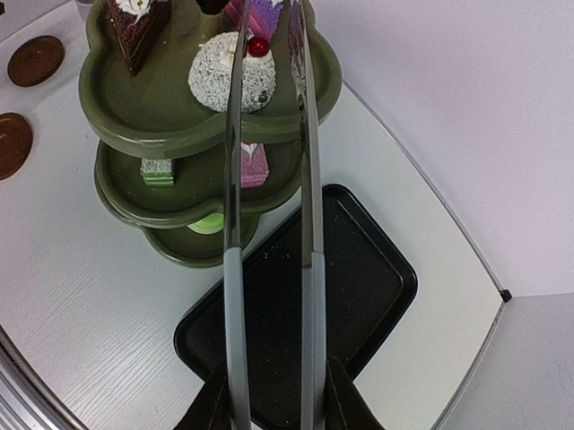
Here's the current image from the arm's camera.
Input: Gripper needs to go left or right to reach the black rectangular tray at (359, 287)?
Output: Right
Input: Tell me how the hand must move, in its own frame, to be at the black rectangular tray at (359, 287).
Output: Right 128 mm / down 220 mm / forward 306 mm
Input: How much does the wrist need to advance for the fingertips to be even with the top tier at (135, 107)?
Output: Around 123 mm
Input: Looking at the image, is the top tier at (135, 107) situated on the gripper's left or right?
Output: Left
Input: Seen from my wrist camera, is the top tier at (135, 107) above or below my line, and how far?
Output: Up 73 mm
